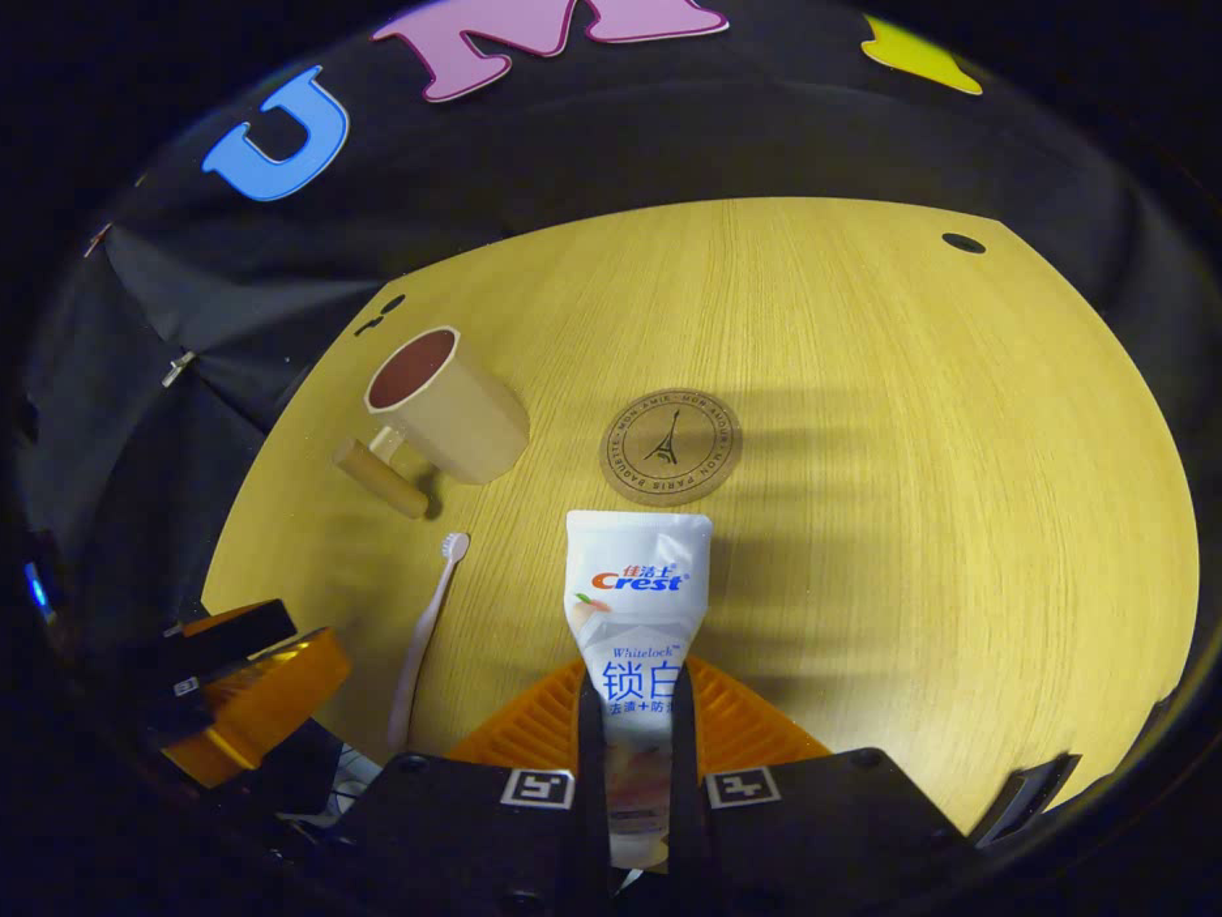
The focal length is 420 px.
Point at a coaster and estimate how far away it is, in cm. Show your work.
Pixel: (673, 435)
Endpoints: (602, 447), (739, 447)
Apparent size = 739 - 602 = 137 px
Real size ~ 9.2 cm
Depth = focal length * real size / apparent size = 420 * 9.2 / 137 = 28.2 cm
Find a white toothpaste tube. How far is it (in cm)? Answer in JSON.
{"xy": [626, 642], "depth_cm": 12.4}
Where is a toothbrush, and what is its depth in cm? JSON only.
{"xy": [457, 540], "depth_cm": 27.3}
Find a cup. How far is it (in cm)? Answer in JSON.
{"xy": [445, 409], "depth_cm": 23.9}
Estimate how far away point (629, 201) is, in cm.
48.3
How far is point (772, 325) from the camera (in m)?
0.301
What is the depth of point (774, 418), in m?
0.256
